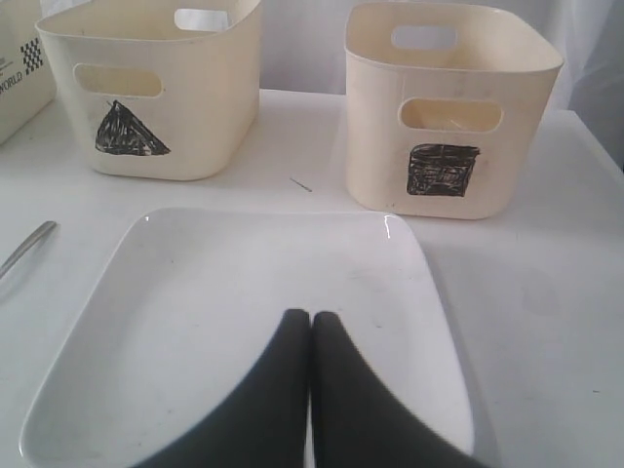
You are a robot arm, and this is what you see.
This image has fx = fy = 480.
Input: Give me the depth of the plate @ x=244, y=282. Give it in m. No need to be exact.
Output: 0.39
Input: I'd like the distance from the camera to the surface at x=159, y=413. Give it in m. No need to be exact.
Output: 0.30
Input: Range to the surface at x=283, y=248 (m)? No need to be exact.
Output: 0.43
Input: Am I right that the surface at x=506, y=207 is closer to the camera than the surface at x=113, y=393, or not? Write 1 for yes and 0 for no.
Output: 0
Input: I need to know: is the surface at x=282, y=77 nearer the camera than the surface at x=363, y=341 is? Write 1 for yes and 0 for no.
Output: 0
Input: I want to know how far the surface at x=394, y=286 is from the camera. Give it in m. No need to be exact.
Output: 0.39
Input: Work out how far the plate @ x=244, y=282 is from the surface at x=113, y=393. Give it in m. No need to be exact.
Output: 0.13
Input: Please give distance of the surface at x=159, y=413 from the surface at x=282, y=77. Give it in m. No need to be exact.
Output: 0.61
